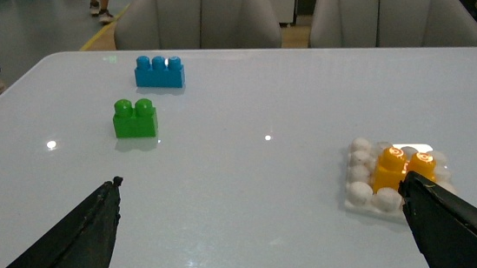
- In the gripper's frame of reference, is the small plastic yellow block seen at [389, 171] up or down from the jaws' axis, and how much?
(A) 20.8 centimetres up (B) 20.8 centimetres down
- B
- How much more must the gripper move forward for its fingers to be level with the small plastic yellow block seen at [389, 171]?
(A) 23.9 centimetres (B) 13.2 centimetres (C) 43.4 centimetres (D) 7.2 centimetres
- A
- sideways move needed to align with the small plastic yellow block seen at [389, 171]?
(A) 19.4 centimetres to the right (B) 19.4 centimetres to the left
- A
